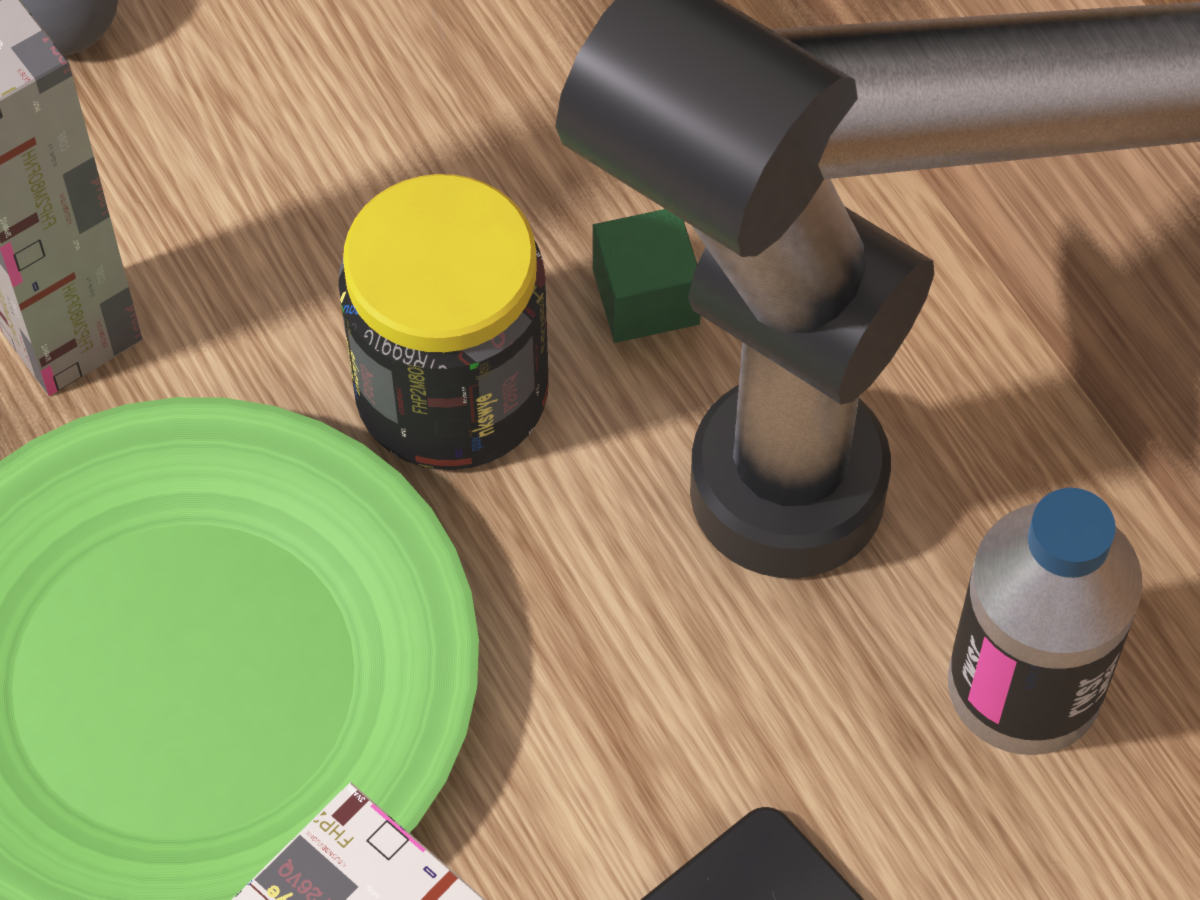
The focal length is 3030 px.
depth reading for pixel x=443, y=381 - 1187 mm.
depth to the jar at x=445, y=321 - 1165 mm.
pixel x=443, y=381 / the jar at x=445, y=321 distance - 32 mm.
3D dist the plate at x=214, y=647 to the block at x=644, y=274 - 235 mm.
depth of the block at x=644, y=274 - 1260 mm.
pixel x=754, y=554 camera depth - 1219 mm.
